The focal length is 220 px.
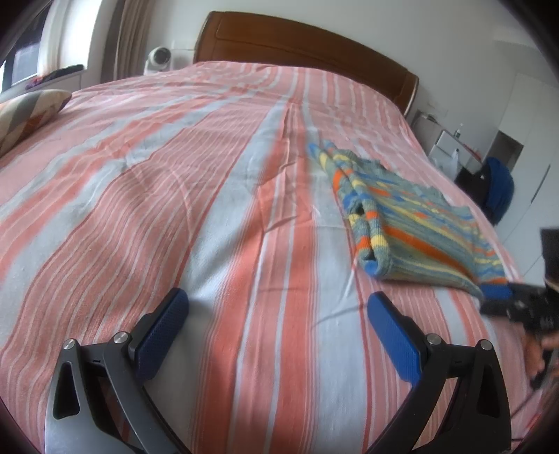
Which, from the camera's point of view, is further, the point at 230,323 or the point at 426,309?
the point at 426,309

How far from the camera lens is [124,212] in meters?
0.110

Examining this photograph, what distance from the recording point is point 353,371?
0.080 m

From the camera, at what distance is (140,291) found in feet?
0.268

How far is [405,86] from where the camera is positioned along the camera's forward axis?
122.3cm

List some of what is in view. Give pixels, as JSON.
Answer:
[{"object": "small striped knit garment", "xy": [412, 227]}]

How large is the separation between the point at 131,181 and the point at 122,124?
0.149 metres

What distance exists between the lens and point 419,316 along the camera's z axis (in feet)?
0.370

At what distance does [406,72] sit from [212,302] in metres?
1.992

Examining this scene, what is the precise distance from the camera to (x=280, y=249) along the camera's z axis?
12.7 cm

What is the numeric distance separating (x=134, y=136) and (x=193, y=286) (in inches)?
7.62

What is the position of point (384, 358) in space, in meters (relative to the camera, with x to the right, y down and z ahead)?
(0.056, 0.067, 0.087)

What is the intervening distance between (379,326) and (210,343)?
7.8cm

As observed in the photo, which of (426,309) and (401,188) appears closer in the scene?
(426,309)

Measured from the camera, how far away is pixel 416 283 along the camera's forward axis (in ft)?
0.447

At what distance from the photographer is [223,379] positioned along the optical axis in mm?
67

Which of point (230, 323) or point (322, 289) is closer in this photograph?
point (230, 323)

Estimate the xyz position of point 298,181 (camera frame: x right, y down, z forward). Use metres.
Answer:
(0.021, -0.045, 0.197)
